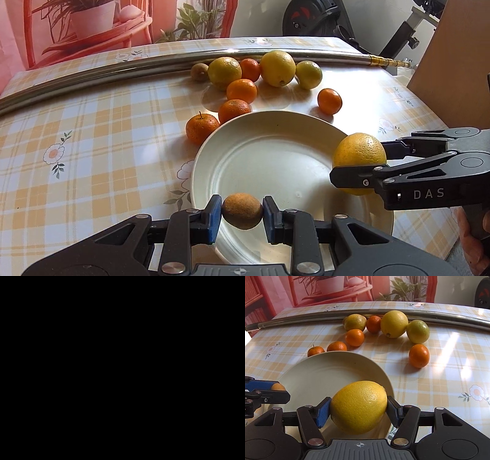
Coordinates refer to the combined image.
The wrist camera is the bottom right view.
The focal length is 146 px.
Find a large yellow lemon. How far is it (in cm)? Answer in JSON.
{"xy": [359, 406], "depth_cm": 11.2}
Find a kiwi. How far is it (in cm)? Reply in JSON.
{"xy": [278, 387], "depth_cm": 18.4}
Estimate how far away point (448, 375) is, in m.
0.206
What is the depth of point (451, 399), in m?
0.176
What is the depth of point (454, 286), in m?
0.993
